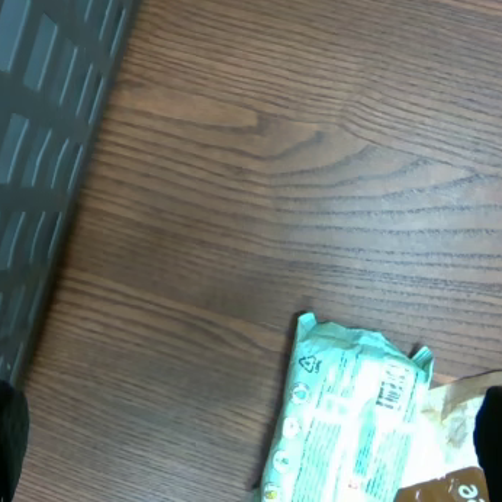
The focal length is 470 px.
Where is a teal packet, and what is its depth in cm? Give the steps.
Position in the image: (356, 386)
Edges: (282, 406), (411, 437)
Size in the image = √((411 - 282)² + (437 - 406)²) = 133 px
Actual size ≈ 7.2 cm
Distance from the camera = focal length · actual size / size in the image = 470 · 7.2 / 133 = 25.4 cm
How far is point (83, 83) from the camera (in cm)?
23.4
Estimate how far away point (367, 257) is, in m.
0.278
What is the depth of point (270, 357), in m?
0.284
